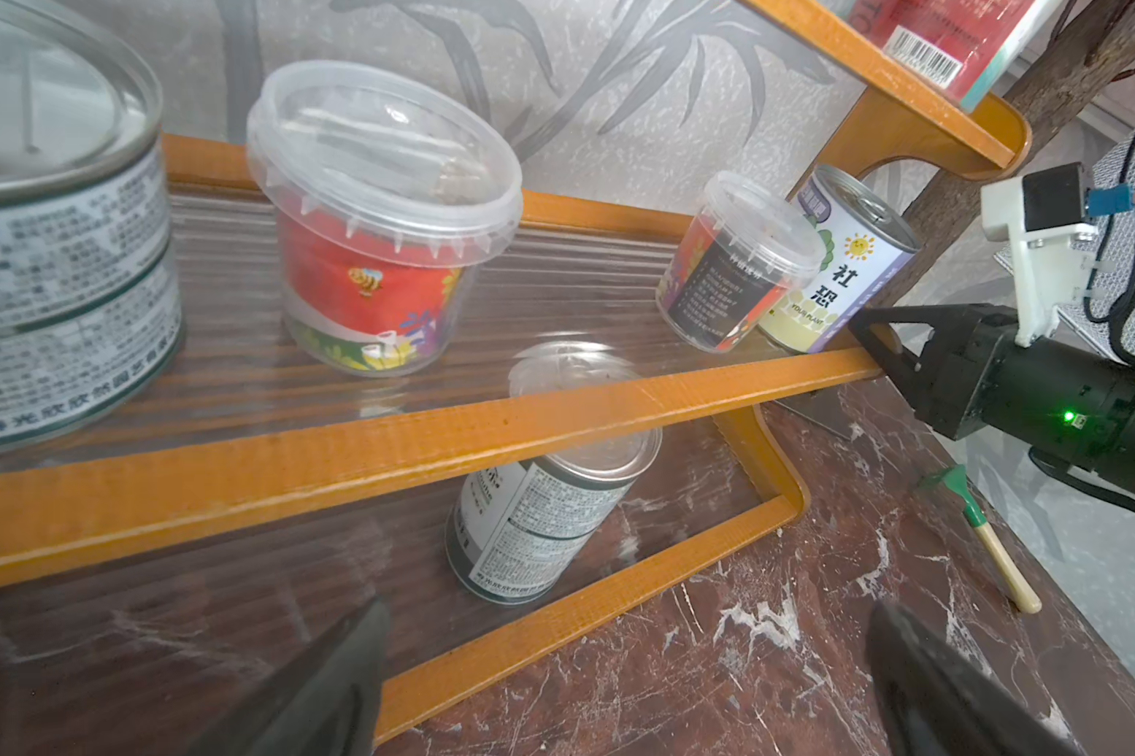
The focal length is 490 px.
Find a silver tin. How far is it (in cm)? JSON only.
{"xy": [53, 313], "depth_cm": 10.2}
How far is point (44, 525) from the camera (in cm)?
9.7
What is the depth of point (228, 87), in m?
0.392
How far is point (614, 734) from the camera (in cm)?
26.8
